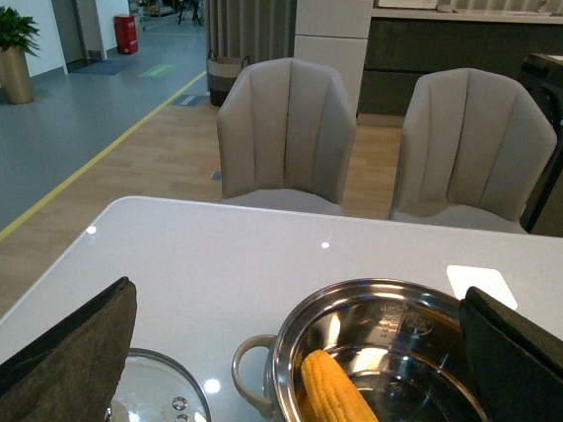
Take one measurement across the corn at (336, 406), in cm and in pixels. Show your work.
True span ≈ 4.4 cm
Edges: (316, 420), (359, 391)
Span in pixels = √((359 - 316)² + (420 - 391)²) = 52 px
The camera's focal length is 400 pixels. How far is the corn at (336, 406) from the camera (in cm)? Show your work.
Distance = focal length · true span / span in pixels = 400 · 4.4 / 52 = 33.8 cm
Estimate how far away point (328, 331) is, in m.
0.400
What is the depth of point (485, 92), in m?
1.181
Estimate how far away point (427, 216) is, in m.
1.356
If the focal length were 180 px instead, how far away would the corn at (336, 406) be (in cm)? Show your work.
Distance = focal length · true span / span in pixels = 180 · 4.4 / 52 = 15.2 cm
